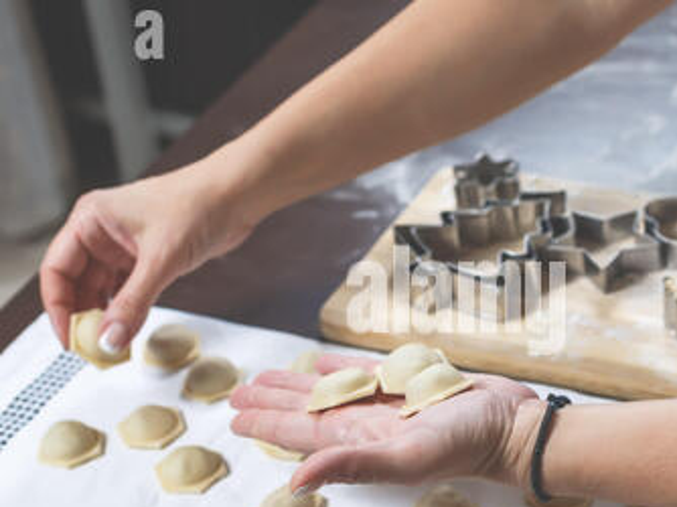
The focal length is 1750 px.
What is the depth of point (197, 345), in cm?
100.3
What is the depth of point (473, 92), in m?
1.01
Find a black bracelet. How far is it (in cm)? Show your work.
Position in the image: (542, 447)
Opposite edges: (536, 497), (554, 394)
Apparent span = sqrt((554 - 536)^2 + (497 - 394)^2) = 105 px
True span: about 5.2 cm
Distance from the camera = focal length * true span / apparent span = 1750 * 5.2 / 105 = 86.7 cm
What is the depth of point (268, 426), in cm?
88.9
